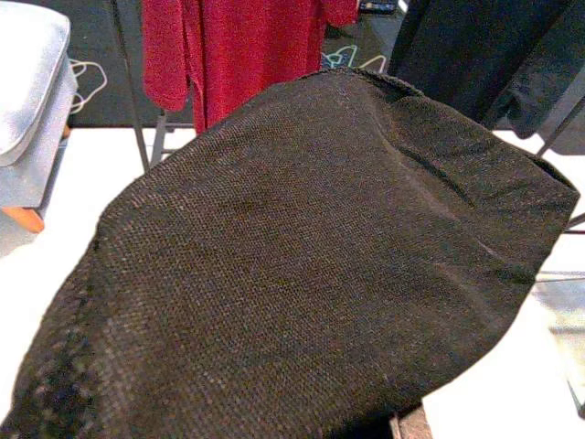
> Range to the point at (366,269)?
7.5 cm
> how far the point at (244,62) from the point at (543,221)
56.3 cm
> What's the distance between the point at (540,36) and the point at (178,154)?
65.4 cm
